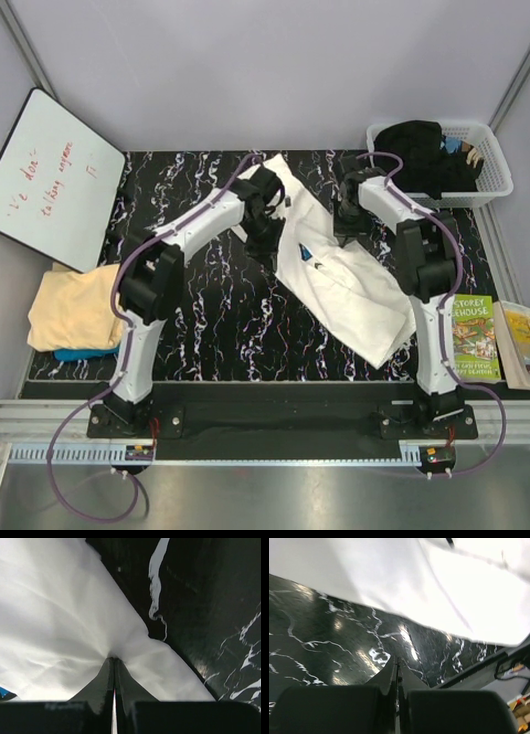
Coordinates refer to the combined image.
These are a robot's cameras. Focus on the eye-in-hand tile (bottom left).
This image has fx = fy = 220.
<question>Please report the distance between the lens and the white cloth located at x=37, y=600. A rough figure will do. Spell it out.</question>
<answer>twelve centimetres</answer>
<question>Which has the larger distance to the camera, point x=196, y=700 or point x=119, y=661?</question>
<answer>point x=196, y=700</answer>
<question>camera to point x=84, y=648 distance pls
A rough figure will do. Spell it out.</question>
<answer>fourteen centimetres</answer>
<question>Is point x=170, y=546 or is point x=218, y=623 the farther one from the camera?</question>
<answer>point x=218, y=623</answer>
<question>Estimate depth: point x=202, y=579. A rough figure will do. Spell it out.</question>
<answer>twelve centimetres</answer>
